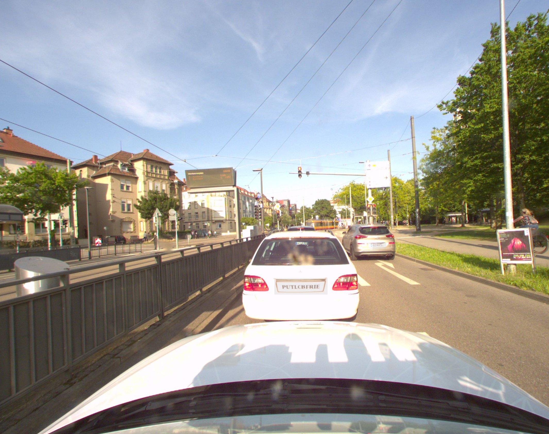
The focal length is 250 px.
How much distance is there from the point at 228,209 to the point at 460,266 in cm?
7561

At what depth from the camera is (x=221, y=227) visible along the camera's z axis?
78.3m

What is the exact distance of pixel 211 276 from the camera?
231 inches

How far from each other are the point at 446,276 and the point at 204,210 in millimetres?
75994

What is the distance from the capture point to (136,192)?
51345 millimetres

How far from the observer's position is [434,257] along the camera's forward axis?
928 centimetres

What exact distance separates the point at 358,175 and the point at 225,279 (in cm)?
1530

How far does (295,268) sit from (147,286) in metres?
2.03

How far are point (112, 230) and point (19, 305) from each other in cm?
4625

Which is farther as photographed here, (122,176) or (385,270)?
(122,176)

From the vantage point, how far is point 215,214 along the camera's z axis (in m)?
77.0

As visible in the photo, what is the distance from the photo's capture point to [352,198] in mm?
68955

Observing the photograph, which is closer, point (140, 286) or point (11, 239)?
point (140, 286)

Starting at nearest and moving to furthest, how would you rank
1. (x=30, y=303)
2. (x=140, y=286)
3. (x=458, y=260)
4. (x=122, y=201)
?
1. (x=140, y=286)
2. (x=30, y=303)
3. (x=458, y=260)
4. (x=122, y=201)

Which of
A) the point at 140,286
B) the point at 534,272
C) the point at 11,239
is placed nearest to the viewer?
the point at 140,286

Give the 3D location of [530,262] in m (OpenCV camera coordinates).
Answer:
(7.34, 1.27, 6.33)

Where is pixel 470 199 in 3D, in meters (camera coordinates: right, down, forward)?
(13.03, -1.16, 15.21)

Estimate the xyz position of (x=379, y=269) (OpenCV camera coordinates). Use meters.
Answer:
(3.68, 1.81, 8.25)

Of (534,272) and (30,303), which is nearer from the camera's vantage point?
(534,272)

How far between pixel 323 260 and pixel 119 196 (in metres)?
53.7

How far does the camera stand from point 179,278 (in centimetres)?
442

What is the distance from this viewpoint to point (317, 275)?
10.9ft

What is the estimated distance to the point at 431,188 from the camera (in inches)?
809
